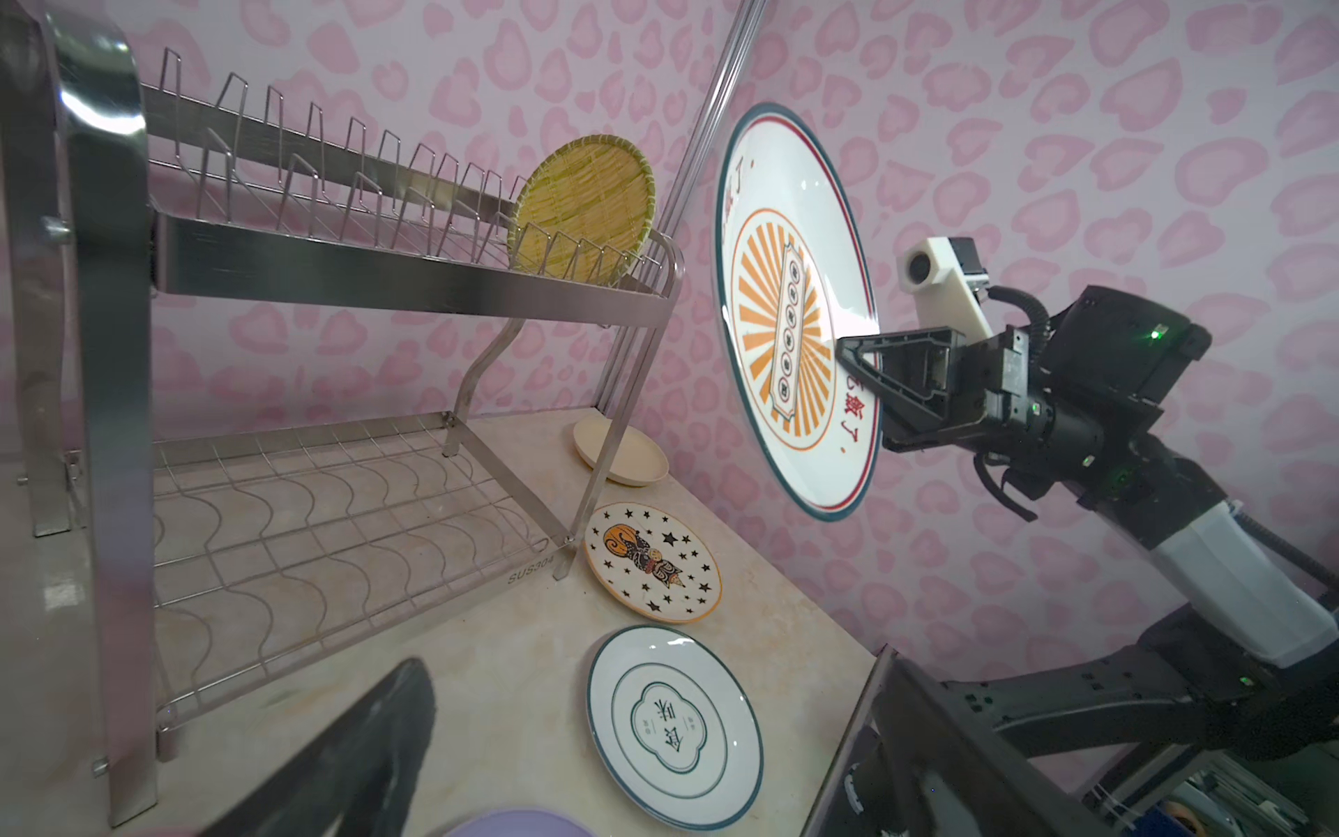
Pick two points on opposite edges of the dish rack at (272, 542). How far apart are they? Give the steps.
Real size ≈ 56.9 cm
Opposite edges: (108, 760), (348, 122)
Size in the image = √((348 - 108)² + (760 - 122)²) = 682 px
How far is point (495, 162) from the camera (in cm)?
67.4
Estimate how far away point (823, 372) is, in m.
0.292
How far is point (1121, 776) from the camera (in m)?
0.601
